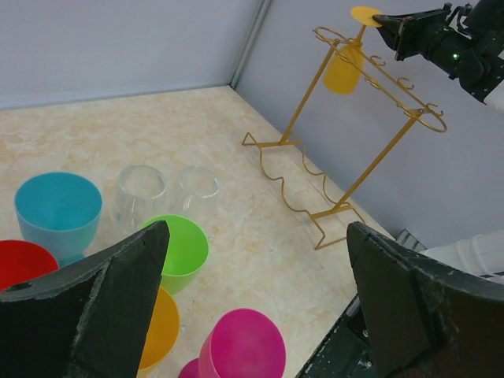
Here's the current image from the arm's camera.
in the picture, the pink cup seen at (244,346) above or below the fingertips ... Below.
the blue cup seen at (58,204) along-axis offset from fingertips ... 5.7 inches.
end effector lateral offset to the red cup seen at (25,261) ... 8.9 inches left.
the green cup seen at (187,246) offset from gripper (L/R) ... 3.5 inches left.
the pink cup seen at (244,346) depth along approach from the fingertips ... 0.3 inches.
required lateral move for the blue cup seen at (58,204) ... Left.
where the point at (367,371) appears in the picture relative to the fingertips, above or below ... Below.
